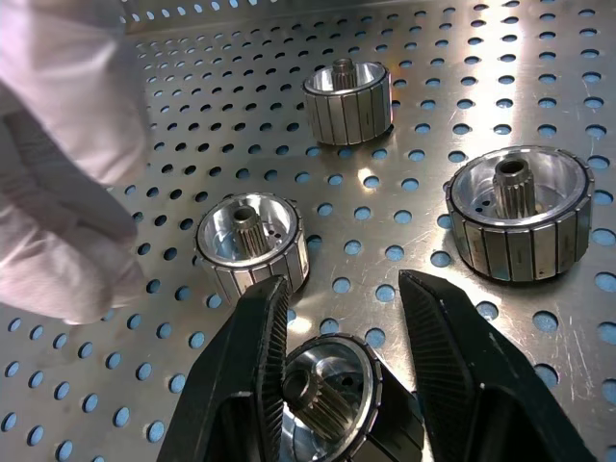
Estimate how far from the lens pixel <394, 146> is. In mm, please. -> 214 millimetres
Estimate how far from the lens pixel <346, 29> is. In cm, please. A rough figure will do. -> 30 centimetres
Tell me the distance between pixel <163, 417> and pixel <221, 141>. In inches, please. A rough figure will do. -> 7 inches
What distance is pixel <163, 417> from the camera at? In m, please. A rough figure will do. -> 0.15 metres
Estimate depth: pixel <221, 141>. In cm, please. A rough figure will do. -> 26 centimetres
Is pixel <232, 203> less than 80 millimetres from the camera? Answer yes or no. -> no
